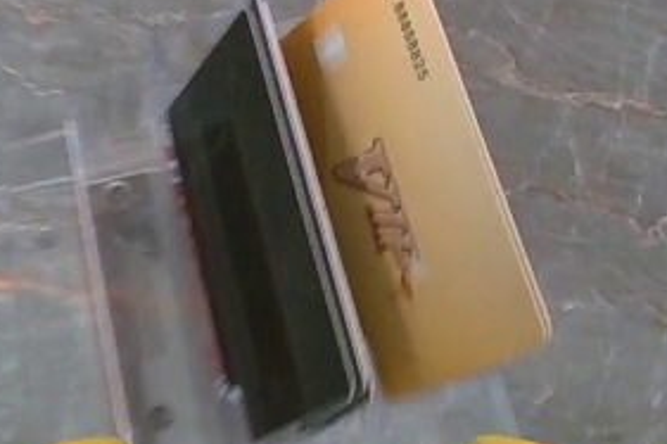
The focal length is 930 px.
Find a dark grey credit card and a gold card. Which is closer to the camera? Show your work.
Dark grey credit card: at (269, 257), depth ≈ 19.6 cm
Gold card: at (442, 281), depth ≈ 17.5 cm
Depths: 17.5 < 19.6
Closer: gold card
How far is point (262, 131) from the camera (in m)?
0.195
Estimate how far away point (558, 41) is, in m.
0.310
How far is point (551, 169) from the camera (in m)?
0.291
